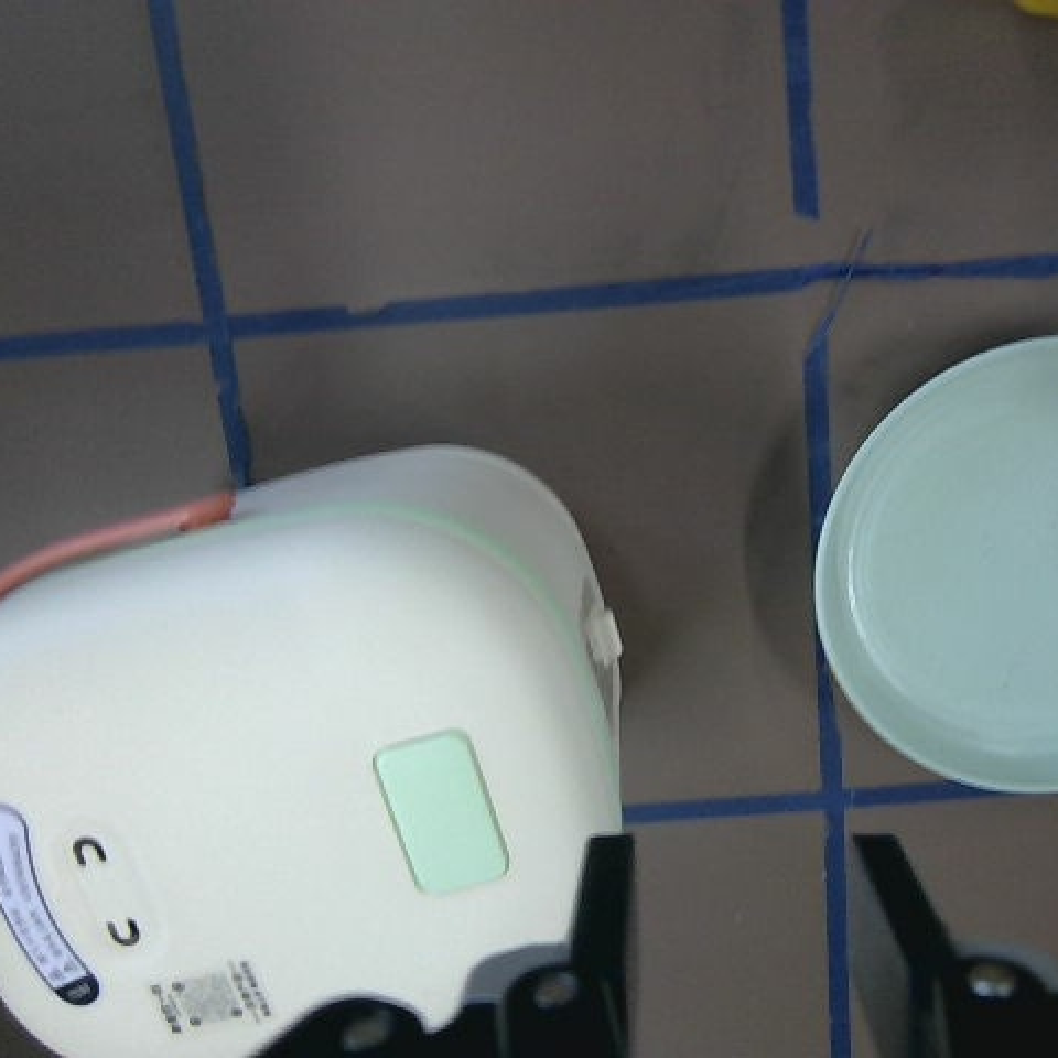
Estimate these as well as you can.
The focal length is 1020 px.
### What's the pale green button's width?
It's about 0.025m across.

### What distance is the pale green button from the camera at?
Roughly 0.265m from the viewpoint.

